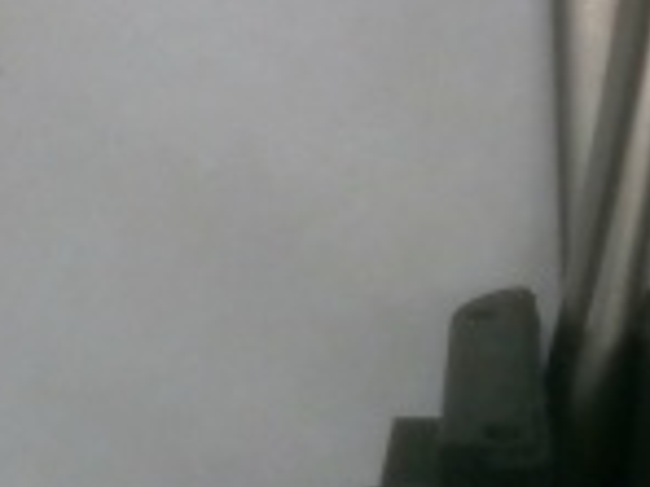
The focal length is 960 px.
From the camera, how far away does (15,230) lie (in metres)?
0.135

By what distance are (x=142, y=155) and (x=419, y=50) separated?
0.038 m

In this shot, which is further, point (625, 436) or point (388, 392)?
point (388, 392)

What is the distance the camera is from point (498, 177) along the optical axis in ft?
0.372

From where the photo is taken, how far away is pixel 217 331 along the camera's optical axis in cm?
12.5

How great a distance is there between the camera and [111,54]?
0.428ft

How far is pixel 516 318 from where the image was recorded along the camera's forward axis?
0.089m

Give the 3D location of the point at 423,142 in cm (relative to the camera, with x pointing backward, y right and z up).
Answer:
(-11.7, 1.2, 1.2)

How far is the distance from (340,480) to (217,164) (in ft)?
0.140

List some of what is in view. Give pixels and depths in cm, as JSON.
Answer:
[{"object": "cutlery handles", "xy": [643, 103], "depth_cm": 8.7}]

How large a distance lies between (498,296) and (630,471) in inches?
1.29

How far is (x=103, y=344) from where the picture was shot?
0.427 feet

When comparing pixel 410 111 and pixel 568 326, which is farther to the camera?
pixel 410 111

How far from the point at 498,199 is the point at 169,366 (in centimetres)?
4.8

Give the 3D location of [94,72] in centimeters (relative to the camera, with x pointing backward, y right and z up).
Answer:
(-13.1, -2.9, 2.2)

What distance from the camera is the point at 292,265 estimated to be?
122mm

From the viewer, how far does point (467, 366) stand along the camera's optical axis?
8.3 cm
